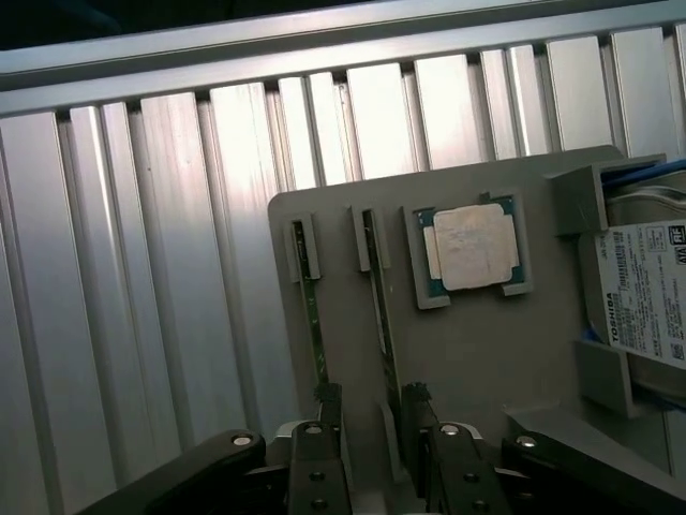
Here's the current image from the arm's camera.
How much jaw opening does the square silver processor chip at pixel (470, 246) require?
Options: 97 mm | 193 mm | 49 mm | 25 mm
49 mm

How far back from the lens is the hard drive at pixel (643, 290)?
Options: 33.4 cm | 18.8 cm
18.8 cm

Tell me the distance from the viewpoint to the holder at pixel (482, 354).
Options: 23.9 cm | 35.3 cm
23.9 cm

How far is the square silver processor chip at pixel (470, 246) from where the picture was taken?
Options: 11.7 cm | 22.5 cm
22.5 cm

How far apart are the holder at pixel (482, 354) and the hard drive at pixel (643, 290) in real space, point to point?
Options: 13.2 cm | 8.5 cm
8.5 cm

